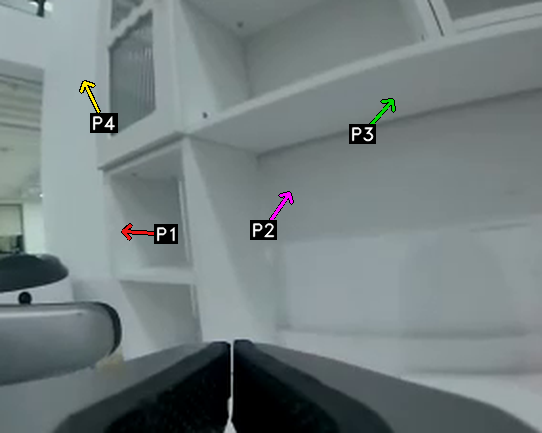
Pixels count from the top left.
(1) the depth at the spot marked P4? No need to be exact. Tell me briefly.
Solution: It's 47 in away.
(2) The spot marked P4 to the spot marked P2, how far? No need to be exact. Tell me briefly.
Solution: Around 51 in.
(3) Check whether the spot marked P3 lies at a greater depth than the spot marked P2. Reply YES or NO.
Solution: NO
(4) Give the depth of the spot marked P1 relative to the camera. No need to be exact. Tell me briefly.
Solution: 26 in from the camera.
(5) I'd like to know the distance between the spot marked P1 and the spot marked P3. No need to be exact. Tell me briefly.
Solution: ~25 in
